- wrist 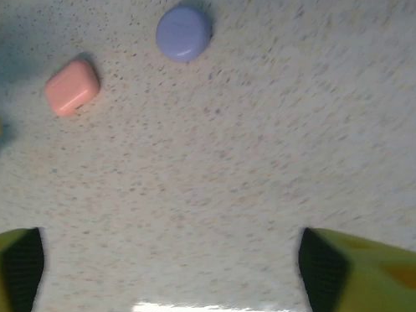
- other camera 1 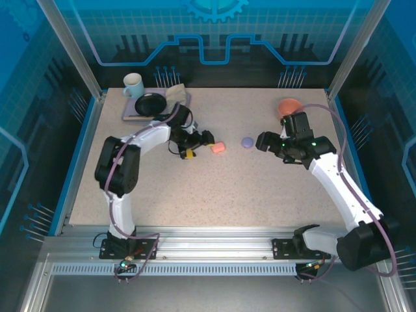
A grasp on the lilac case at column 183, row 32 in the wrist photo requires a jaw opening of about 4.7 cm.
